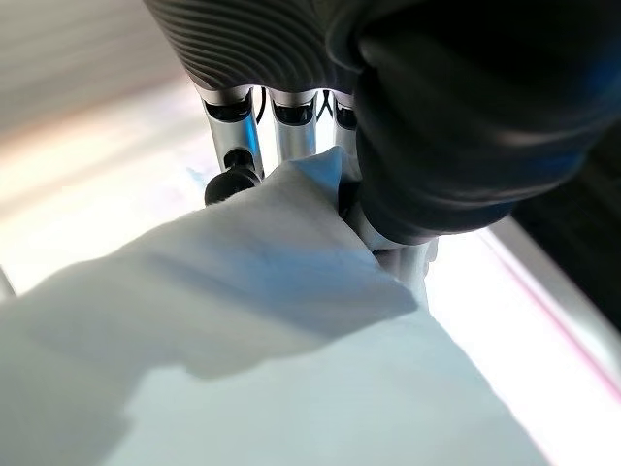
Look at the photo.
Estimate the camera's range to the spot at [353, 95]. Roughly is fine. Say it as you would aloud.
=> eighty-five millimetres
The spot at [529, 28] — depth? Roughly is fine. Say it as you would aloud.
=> one hundred five millimetres
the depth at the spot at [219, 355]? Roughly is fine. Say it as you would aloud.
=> one hundred eight millimetres
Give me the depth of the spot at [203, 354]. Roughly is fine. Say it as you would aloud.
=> one hundred five millimetres
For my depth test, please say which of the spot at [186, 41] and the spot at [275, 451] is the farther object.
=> the spot at [186, 41]
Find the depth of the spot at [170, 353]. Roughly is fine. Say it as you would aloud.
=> one hundred three millimetres
